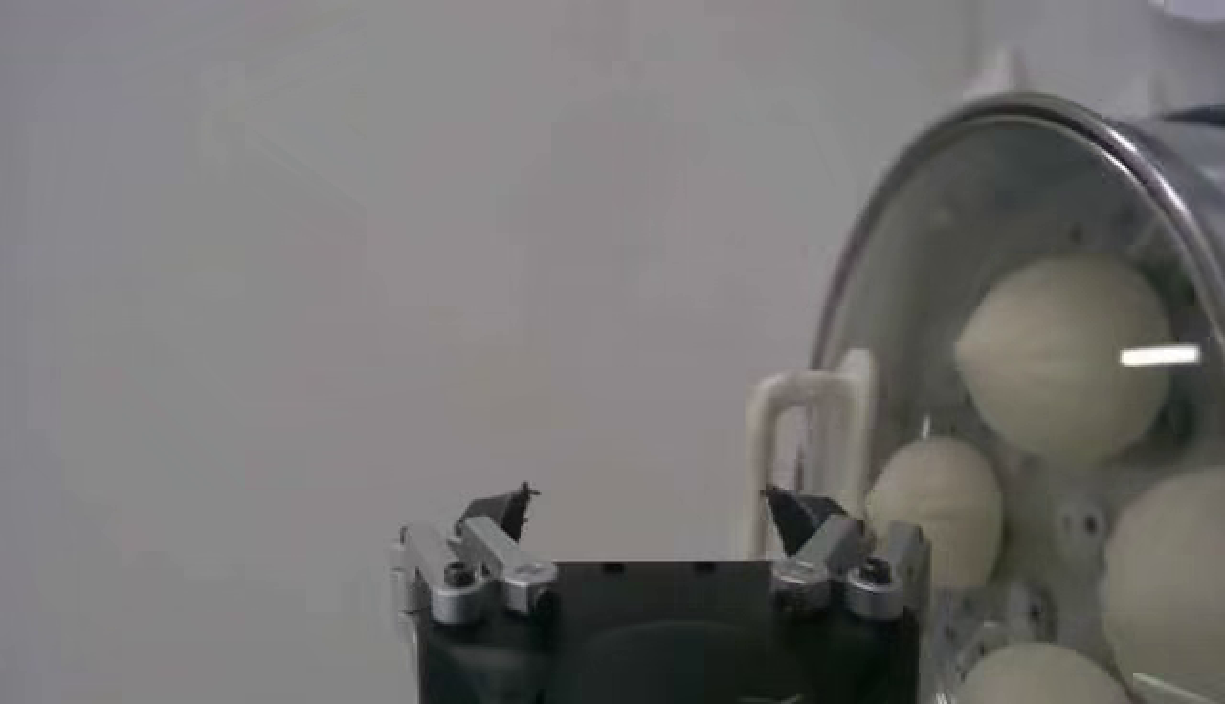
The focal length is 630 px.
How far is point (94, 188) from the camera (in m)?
0.562
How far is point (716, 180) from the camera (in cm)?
58.8
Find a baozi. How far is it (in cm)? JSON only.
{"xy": [1063, 358], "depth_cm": 21.4}
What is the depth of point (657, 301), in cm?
57.3
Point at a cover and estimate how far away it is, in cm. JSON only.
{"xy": [996, 142], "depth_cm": 23.8}
